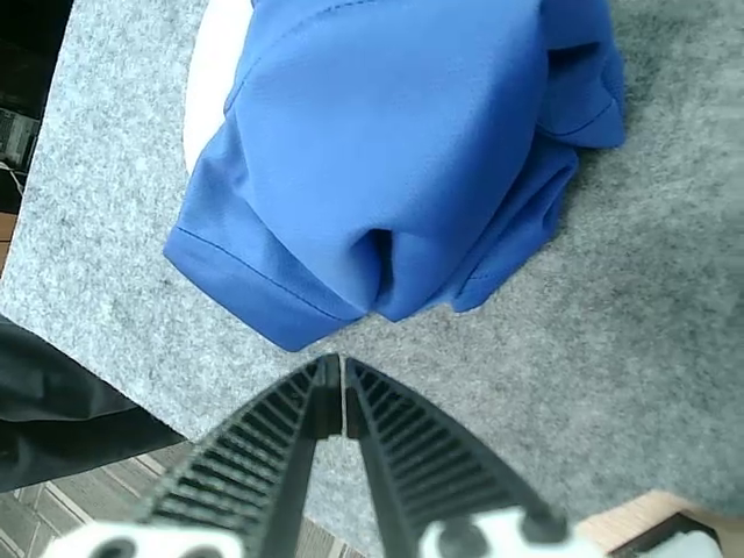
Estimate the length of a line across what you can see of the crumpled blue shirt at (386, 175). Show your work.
Actual size ≈ 14.9 cm
Edge pixels: (193, 175), (573, 175)
Size in the image = 573 - 193 = 380 px
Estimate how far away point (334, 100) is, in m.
0.149
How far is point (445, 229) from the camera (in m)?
0.148
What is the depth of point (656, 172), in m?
0.206
